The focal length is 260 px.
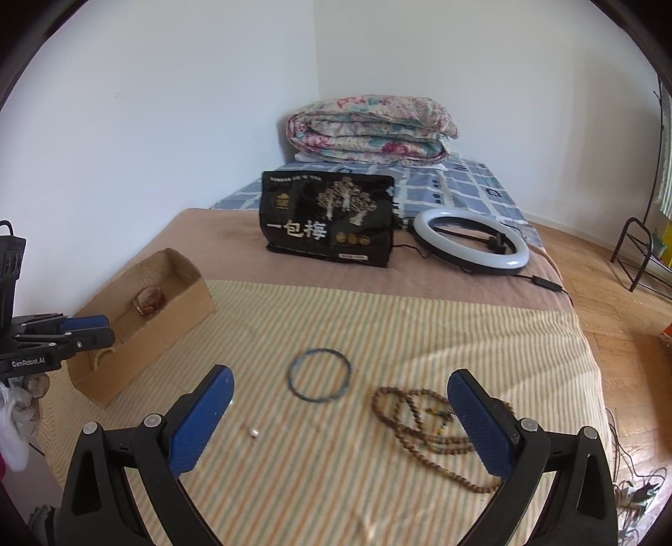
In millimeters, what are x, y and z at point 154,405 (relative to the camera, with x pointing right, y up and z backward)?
(-225, -140, -235)

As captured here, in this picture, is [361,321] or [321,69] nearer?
[361,321]

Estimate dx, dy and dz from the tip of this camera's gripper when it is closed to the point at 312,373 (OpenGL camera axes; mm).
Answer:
(-29, -54, -147)

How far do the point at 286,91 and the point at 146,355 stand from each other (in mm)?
1259

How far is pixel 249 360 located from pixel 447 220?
1.624 feet

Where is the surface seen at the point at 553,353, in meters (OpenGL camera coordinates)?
(0.293, -0.084, -0.253)

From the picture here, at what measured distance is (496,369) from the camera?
25.4 centimetres

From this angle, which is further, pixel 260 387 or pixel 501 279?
pixel 501 279

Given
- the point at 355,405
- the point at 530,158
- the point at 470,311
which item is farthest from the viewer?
the point at 530,158

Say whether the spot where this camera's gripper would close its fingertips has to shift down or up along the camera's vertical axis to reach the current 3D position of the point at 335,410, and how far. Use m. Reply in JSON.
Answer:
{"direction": "down", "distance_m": 0.083}

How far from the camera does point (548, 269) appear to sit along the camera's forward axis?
1.324 feet

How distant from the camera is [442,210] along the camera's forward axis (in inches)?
21.44

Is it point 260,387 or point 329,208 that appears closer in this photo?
point 260,387

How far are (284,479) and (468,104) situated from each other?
167.2cm

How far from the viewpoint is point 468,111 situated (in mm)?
1054

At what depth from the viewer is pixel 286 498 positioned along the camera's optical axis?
0.172 m

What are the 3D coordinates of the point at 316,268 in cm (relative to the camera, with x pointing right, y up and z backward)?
(-3.7, 3.9, -42.8)

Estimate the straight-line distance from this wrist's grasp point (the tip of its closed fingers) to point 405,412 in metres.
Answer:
0.149

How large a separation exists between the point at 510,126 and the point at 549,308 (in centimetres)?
135.5

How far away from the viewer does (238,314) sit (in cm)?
35.1

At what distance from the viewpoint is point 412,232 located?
494 mm

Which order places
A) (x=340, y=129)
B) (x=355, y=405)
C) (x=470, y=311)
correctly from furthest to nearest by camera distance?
(x=340, y=129)
(x=470, y=311)
(x=355, y=405)

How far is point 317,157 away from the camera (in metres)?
1.066

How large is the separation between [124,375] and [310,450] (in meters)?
0.262

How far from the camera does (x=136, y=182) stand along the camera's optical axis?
0.470 meters

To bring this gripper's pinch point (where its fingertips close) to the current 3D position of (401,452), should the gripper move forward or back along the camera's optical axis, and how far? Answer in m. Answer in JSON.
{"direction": "forward", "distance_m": 0.073}

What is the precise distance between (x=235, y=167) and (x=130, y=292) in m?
0.669
